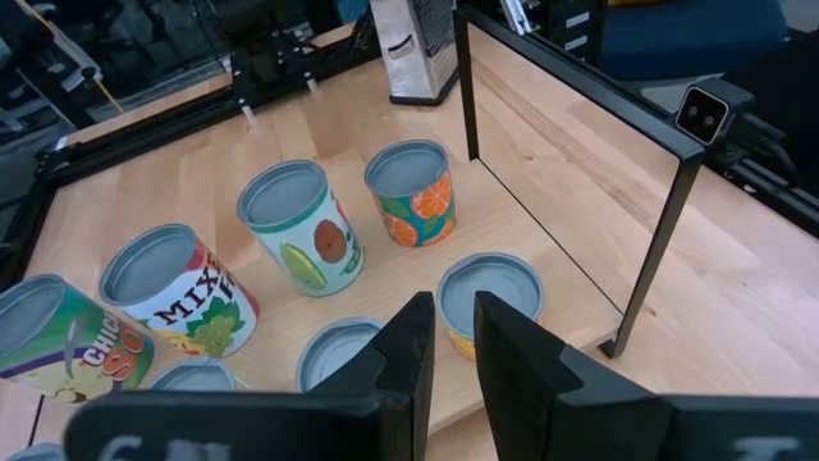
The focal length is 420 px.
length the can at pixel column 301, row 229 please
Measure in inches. 4.1 inches
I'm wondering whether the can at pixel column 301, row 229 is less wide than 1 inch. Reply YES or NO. NO
